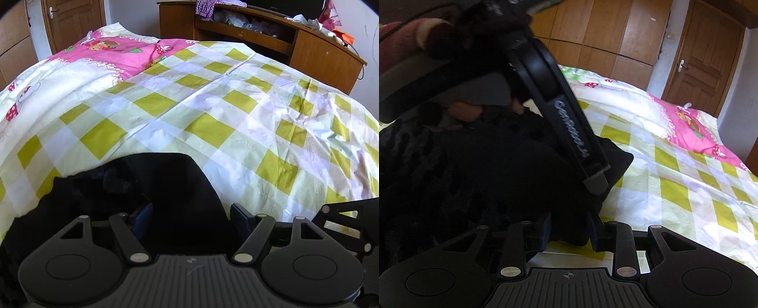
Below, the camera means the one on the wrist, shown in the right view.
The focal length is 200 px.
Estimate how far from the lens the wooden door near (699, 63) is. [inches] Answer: 78 in
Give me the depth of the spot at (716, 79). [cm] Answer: 199 cm
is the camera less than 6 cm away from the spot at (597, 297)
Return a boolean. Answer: true
